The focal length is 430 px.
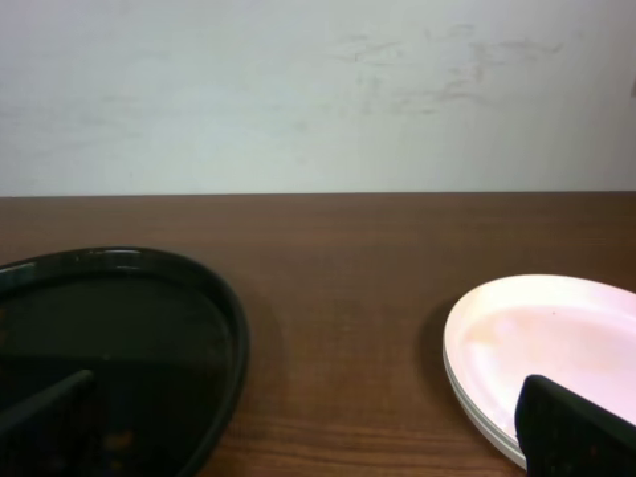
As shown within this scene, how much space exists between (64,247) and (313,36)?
16.46 inches

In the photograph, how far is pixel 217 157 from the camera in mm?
644

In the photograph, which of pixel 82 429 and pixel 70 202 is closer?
pixel 82 429

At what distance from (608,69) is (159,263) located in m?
0.588

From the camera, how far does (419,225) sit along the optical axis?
1.770ft

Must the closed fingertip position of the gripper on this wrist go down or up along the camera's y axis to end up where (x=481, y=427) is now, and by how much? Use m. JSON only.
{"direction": "down", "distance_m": 0.082}

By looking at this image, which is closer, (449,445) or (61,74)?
(449,445)

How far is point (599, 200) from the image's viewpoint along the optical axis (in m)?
0.579

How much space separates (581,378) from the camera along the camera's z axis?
12.07 inches

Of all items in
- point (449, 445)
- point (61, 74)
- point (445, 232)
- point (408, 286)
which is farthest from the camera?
point (61, 74)

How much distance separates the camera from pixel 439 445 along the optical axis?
27.2 centimetres

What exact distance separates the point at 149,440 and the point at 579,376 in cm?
30.2

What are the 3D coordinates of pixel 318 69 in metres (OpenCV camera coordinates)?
(0.001, -0.226, 0.574)

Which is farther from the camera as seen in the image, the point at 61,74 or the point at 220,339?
the point at 61,74

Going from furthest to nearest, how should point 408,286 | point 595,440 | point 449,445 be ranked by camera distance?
1. point 408,286
2. point 449,445
3. point 595,440

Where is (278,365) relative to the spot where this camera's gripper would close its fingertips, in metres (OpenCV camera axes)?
(-0.029, 0.065, 0.244)

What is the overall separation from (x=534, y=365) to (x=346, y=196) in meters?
0.368

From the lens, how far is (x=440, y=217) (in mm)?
556

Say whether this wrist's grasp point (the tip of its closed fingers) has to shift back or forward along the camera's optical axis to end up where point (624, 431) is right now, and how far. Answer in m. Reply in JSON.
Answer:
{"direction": "back", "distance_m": 0.027}

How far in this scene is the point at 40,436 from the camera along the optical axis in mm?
72

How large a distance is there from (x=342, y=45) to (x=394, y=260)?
29.3 cm

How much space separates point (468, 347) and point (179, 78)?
0.510 m

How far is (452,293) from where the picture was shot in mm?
414

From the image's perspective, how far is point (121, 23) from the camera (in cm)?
56.7

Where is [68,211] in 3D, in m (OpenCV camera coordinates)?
(-0.374, -0.041, 0.633)

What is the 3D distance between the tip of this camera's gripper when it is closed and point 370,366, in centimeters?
25.1

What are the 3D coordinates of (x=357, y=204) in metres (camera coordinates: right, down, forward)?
(0.054, -0.047, 0.601)
